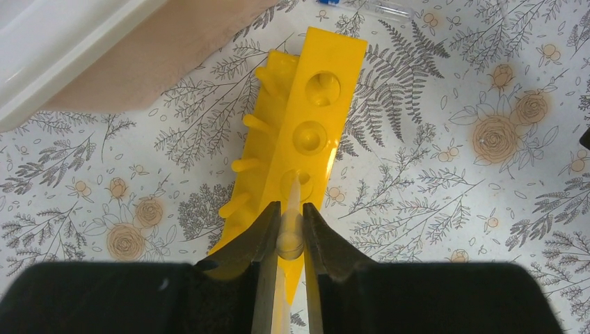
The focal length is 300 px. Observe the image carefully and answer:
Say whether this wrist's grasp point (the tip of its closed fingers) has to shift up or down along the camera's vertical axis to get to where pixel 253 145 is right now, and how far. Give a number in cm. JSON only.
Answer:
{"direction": "up", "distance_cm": 4.1}

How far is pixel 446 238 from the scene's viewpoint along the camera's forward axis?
11.02 inches

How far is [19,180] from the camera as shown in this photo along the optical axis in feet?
0.978

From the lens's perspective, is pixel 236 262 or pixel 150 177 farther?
pixel 150 177

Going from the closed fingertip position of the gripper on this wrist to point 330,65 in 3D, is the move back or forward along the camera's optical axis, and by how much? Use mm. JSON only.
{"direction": "forward", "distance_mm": 36}

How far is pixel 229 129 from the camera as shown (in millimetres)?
283

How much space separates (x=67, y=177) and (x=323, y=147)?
0.880ft

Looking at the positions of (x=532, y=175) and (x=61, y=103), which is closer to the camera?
(x=61, y=103)

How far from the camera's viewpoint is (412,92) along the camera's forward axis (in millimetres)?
271

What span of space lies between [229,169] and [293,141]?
115 mm

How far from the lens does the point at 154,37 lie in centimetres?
18.3

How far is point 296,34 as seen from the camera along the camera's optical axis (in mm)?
273

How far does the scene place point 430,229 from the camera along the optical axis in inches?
11.02

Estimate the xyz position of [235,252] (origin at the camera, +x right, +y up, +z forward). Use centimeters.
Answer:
(-1.7, -2.3, 8.4)

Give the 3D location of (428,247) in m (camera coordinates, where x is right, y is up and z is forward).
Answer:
(0.124, -0.073, 0.281)

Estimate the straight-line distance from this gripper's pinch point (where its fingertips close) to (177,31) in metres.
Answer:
0.140

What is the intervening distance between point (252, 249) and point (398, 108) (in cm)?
22.9

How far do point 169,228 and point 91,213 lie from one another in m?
0.081

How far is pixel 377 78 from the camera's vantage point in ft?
0.893

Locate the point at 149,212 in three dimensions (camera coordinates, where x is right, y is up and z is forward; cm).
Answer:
(-14.5, -4.2, 29.3)

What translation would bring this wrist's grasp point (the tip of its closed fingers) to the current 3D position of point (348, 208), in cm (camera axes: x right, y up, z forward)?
(5.1, -1.7, 13.3)

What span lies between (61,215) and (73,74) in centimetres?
22.1

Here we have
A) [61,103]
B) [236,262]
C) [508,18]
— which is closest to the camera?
[236,262]

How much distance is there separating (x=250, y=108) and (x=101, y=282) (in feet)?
0.849

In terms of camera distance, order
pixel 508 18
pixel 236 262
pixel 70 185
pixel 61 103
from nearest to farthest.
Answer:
1. pixel 236 262
2. pixel 61 103
3. pixel 508 18
4. pixel 70 185

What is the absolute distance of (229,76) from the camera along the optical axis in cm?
27.9
